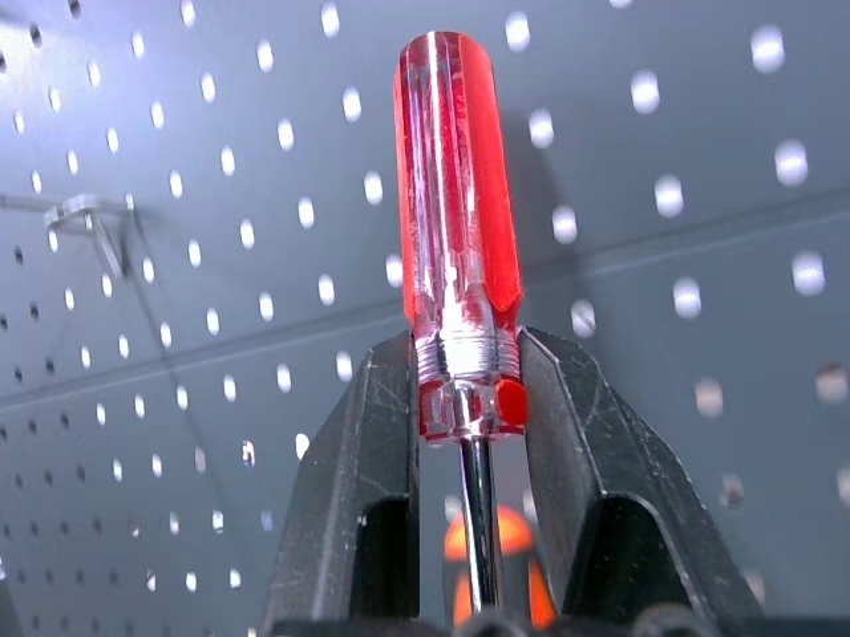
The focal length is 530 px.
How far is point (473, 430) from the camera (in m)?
0.09
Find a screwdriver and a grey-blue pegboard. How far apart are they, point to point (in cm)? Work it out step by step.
Screwdriver: pixel (458, 242), depth ≈ 9.9 cm
Grey-blue pegboard: pixel (678, 132), depth ≈ 12.3 cm
Difference across the image ≈ 6.1 cm
Depth difference = 12.3 - 9.9 = 2.4 cm
Straight-line distance = √(difference across the image² + depth difference²) = √(6.1² + 2.4²) = 6.6 cm
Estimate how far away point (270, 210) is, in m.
0.17
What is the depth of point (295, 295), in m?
0.17
